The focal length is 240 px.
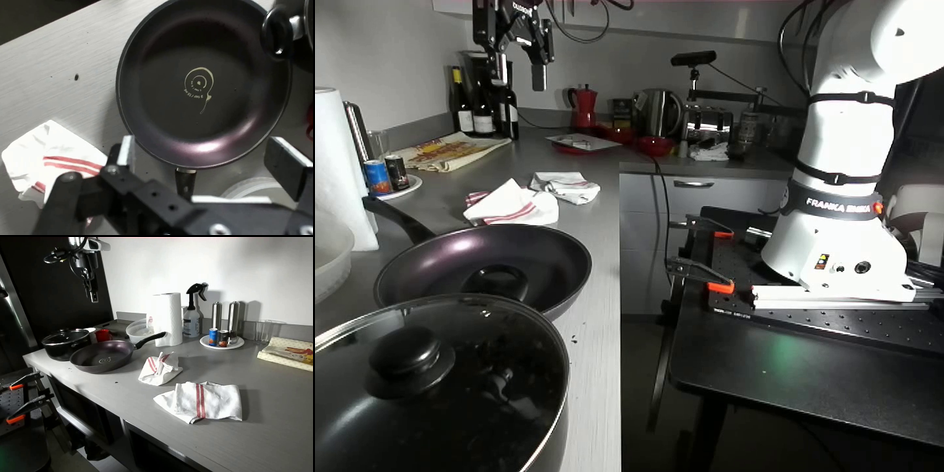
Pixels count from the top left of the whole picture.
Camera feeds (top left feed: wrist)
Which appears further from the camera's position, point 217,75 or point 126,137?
point 217,75

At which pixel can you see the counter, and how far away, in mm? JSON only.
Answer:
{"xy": [43, 82], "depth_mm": 435}

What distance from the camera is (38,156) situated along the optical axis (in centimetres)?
46.4

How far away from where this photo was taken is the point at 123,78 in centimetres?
40.1

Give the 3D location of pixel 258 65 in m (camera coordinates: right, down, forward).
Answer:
(0.189, -0.098, 0.447)

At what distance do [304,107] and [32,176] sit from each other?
1.836 ft

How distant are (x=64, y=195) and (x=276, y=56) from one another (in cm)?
35.5

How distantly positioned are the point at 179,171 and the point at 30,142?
30.0 centimetres

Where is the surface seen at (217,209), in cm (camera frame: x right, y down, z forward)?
(2.3, 3.5, 9.2)

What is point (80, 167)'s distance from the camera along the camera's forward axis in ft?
1.540

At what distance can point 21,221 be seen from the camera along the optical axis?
0.509m

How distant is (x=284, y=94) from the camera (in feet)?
1.391

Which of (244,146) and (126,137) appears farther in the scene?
(244,146)

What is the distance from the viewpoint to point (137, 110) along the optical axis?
1.485ft

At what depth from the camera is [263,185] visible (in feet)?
1.626

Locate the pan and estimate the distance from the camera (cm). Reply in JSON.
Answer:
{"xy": [204, 84], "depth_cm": 46.2}

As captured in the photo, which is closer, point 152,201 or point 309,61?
point 152,201

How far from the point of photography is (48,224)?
0.268 ft

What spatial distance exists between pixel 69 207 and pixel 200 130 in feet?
1.365
